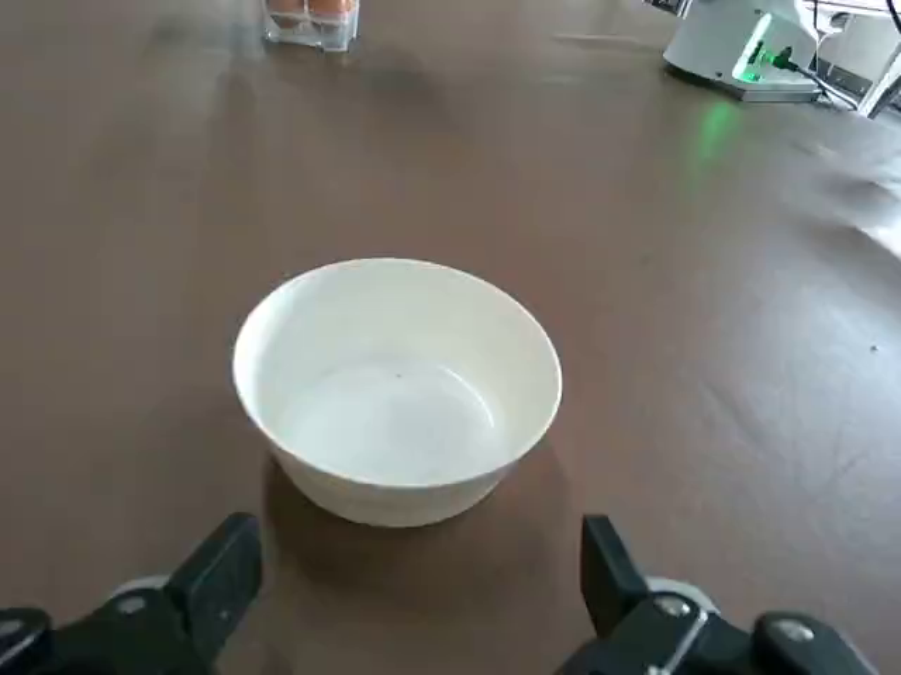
From the fingertips, the distance to the white bowl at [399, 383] comes to 10.0cm.
